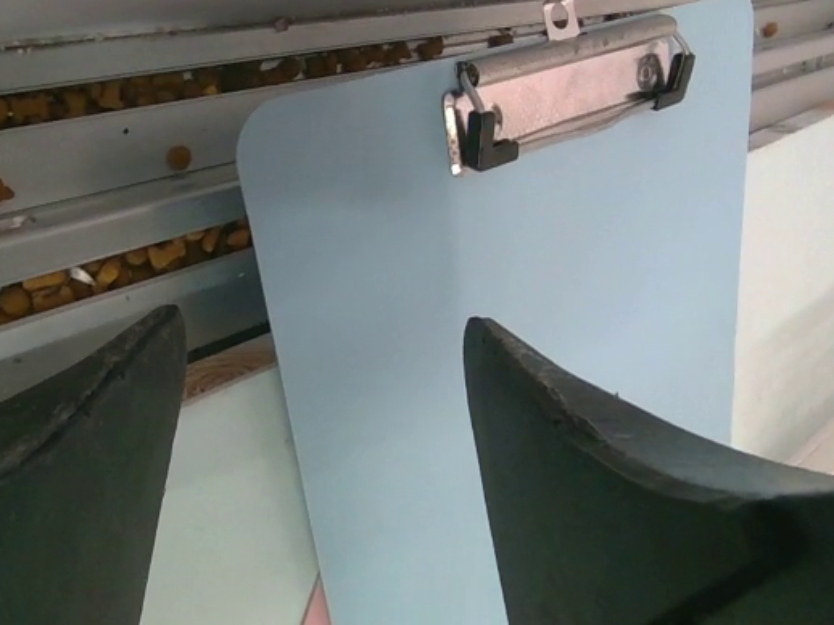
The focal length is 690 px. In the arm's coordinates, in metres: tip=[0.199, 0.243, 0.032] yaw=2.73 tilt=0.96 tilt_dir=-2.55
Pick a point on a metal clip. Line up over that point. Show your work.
Metal clip: pixel (538, 95)
Going straight down, the gripper lands at: (282, 315)
Offset right in the picture ≈ 0.076 m
Offset up in the picture ≈ 0.053 m
Picture right, in the arm's axes = (cos(yaw), sin(yaw)) = (cos(2.73), sin(2.73)) = (-0.916, 0.400)
Picture up, in the arm's axes = (-sin(yaw), cos(yaw)) = (-0.400, -0.916)
Move = offset right * picture right + offset up * picture up = 0.076 * (-0.916, 0.400) + 0.053 * (-0.400, -0.916) = (-0.091, -0.018) m
Goal = tip + move = (0.199, 0.243) + (-0.091, -0.018) = (0.108, 0.225) m
Distance to move = sqrt((-0.091)^2 + (-0.018)^2) = 0.093 m
Lined up already (within 0.02 m)? 0.093 >= 0.02, so no
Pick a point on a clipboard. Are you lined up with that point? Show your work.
Clipboard: pixel (572, 242)
Going straight down, the gripper lands at: (282, 315)
Offset right in the picture ≈ 0.107 m
Offset up in the picture ≈ 0.010 m
Picture right, in the arm's axes = (cos(yaw), sin(yaw)) = (cos(2.73), sin(2.73)) = (-0.916, 0.400)
Picture up, in the arm's axes = (-sin(yaw), cos(yaw)) = (-0.400, -0.916)
Move = offset right * picture right + offset up * picture up = 0.107 * (-0.916, 0.400) + 0.010 * (-0.400, -0.916) = (-0.102, 0.034) m
Goal = tip + move = (0.199, 0.243) + (-0.102, 0.034) = (0.097, 0.277) m
Distance to move = sqrt((-0.102)^2 + 0.034^2) = 0.108 m
Lined up (within 0.02 m)? 0.108 >= 0.02, so no
